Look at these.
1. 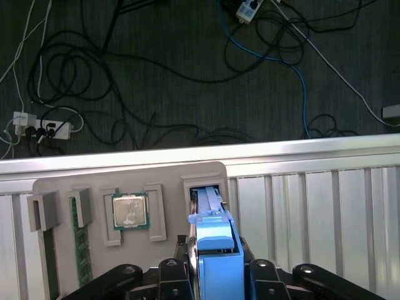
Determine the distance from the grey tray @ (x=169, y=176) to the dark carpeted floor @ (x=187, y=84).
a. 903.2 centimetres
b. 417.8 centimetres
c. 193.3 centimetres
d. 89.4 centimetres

d

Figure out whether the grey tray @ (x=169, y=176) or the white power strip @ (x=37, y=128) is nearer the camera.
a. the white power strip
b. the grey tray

b

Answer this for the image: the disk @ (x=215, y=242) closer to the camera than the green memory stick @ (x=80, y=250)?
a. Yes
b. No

a

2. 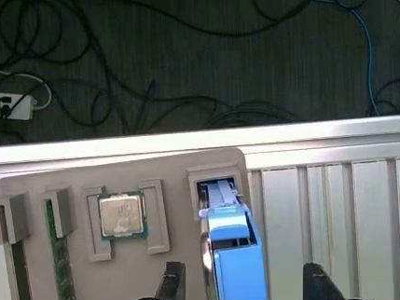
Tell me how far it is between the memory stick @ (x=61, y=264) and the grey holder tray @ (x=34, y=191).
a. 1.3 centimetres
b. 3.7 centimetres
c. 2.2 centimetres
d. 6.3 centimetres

d

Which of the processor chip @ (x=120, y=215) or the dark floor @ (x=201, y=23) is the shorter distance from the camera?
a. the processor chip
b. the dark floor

a

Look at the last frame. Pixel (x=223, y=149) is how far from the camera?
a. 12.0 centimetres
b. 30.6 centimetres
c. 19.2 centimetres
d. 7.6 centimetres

b

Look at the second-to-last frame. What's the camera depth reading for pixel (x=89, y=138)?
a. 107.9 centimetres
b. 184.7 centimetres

a

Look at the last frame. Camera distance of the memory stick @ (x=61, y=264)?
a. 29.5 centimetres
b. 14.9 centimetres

a

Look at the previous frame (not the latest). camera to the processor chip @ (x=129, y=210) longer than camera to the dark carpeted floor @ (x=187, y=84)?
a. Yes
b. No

b

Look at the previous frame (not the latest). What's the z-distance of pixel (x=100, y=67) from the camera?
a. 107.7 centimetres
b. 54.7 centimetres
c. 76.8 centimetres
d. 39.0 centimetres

a

